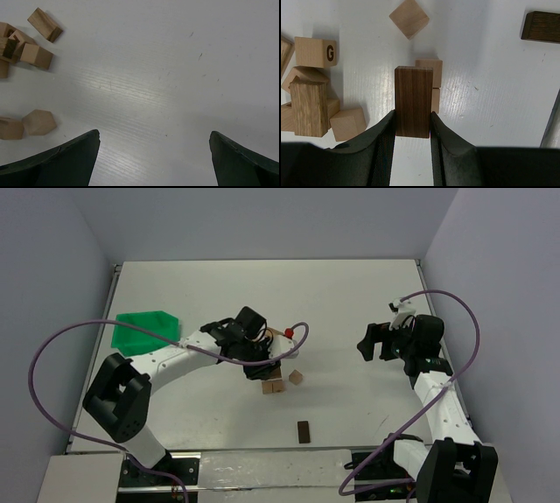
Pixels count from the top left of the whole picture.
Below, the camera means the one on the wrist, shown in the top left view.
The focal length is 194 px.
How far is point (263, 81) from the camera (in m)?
0.251
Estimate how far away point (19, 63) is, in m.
0.340
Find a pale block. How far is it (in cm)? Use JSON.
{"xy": [9, 128], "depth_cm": 29.6}
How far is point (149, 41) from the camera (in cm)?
29.3
